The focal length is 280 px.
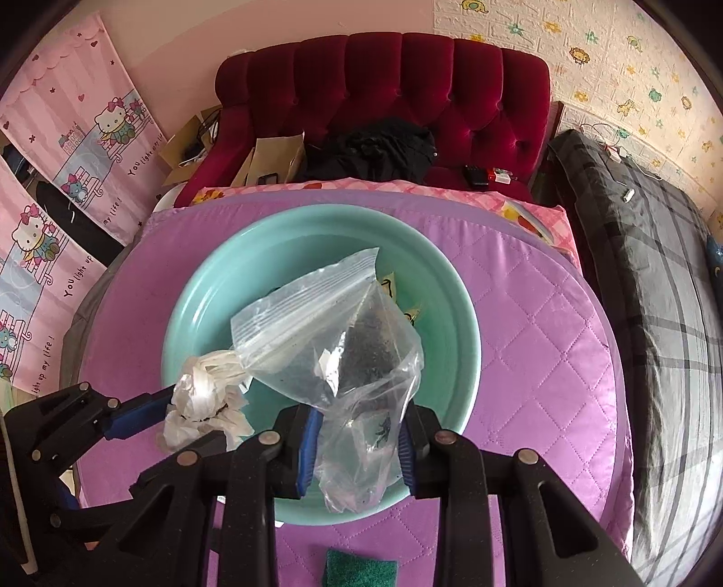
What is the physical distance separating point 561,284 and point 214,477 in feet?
1.23

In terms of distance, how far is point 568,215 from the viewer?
30.96 inches

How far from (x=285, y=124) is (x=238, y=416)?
41.65 inches

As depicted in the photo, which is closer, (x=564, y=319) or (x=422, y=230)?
(x=564, y=319)

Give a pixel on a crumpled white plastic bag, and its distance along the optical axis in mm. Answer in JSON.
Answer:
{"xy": [199, 393], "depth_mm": 111}

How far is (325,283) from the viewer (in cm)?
12.2

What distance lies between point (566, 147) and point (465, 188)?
0.54 meters

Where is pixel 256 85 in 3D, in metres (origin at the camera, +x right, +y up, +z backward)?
(-0.368, 0.842, -0.716)

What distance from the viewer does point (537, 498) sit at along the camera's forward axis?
4.9cm

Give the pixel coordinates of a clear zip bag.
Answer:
(339,343)

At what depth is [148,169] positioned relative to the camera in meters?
1.00

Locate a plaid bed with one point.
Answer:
(654,252)

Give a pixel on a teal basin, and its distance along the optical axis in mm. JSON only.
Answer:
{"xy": [456, 343], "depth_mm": 195}

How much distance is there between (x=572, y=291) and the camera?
0.27m

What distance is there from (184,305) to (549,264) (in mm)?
419

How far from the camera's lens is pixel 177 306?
227 millimetres

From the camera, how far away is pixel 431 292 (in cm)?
22.2

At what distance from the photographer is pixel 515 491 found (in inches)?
2.22

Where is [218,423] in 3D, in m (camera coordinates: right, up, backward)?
(-0.068, -0.055, -0.118)

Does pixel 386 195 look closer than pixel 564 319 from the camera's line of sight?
No

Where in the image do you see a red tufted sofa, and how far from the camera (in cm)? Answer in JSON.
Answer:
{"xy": [383, 86], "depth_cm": 69.2}

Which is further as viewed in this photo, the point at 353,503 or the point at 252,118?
the point at 252,118
